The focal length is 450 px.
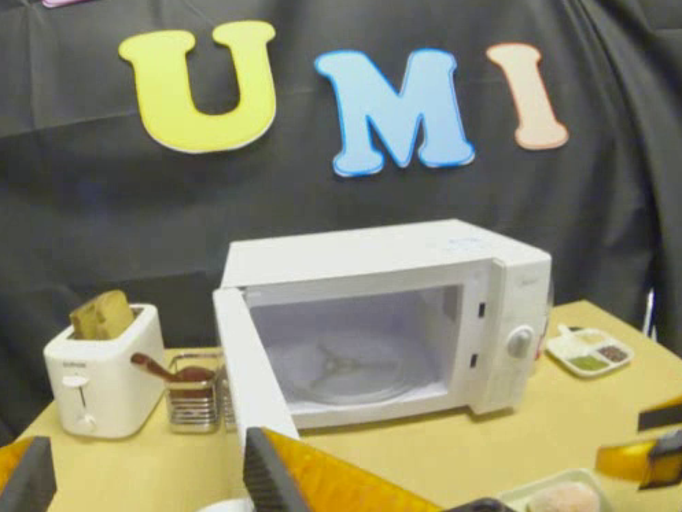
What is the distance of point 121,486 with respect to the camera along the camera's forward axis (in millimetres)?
450

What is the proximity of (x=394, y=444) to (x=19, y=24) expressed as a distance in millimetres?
1243

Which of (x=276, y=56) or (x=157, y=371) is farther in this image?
(x=276, y=56)

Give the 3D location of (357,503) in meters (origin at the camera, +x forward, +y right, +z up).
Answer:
(0.100, 0.012, -0.071)

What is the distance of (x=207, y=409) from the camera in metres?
0.594

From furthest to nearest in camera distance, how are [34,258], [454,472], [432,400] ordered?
[34,258], [432,400], [454,472]

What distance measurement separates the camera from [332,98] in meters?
0.947

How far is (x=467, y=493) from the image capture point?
46.3 centimetres

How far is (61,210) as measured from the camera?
30.79 inches

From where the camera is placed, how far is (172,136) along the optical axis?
0.851m

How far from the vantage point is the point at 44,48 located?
2.413 ft

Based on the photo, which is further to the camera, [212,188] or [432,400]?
[212,188]

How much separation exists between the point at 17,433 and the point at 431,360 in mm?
1026

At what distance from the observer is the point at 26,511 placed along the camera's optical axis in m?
0.076

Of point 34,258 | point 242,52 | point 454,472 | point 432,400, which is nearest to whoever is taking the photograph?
point 454,472

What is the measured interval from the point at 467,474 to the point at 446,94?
0.911 meters

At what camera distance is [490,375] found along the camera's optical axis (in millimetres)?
590

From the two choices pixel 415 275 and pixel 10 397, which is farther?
pixel 10 397

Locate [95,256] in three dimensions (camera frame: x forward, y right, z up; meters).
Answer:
(0.814, -0.511, -0.002)

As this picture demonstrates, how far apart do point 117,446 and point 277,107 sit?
0.815m

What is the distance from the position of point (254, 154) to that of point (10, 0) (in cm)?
77.9

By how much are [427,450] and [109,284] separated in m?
0.731

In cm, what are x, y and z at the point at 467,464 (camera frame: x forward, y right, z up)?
(52.0, 20.4, -30.1)
